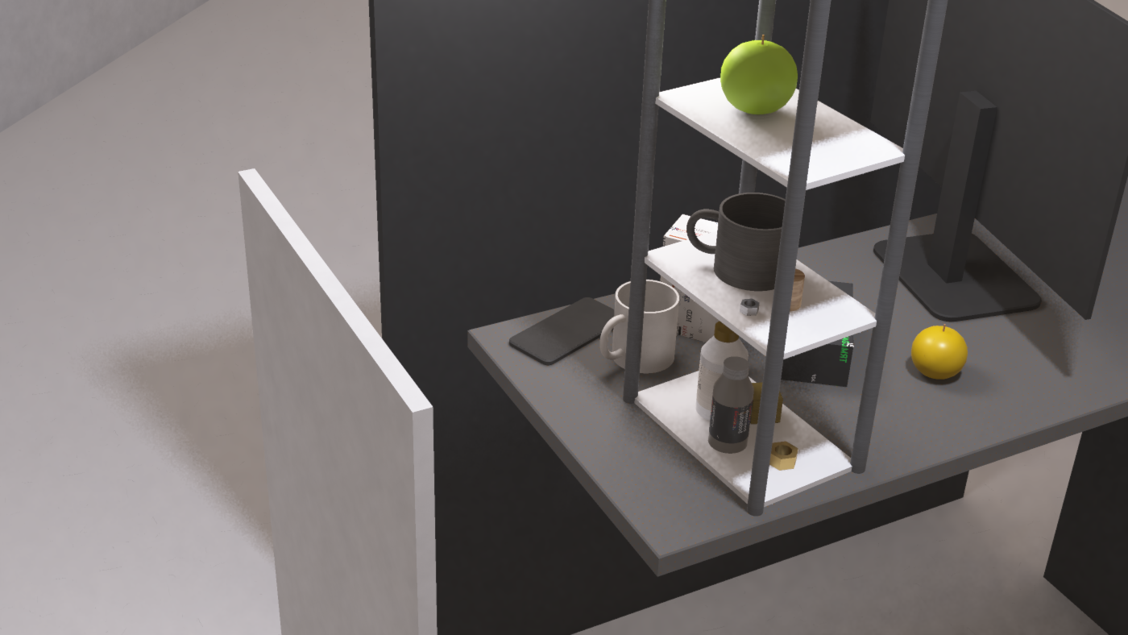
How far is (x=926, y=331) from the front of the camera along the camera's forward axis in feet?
6.352

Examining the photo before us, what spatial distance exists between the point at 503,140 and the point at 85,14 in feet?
10.270

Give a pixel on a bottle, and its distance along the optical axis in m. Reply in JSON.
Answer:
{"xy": [731, 407], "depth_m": 1.756}

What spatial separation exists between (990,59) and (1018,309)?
349 mm

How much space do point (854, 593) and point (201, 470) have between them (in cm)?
140.5

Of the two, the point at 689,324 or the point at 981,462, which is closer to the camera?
the point at 981,462

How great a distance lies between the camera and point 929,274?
2.159 m

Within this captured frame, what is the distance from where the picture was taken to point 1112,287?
216.4 centimetres

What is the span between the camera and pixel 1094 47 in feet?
5.863

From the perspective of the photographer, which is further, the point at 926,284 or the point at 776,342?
the point at 926,284

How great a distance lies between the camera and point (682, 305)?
199.4 cm

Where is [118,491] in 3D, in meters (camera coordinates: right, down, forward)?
(-0.943, 0.368, 3.187)

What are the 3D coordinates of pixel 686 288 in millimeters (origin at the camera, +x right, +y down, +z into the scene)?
(140, -33, 1714)

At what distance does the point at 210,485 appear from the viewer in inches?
126.49

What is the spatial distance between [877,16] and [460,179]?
760 millimetres

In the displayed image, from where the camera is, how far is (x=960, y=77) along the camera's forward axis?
2.083 m

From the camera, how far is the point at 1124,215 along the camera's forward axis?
235.2 cm

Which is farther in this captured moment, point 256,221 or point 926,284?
point 926,284
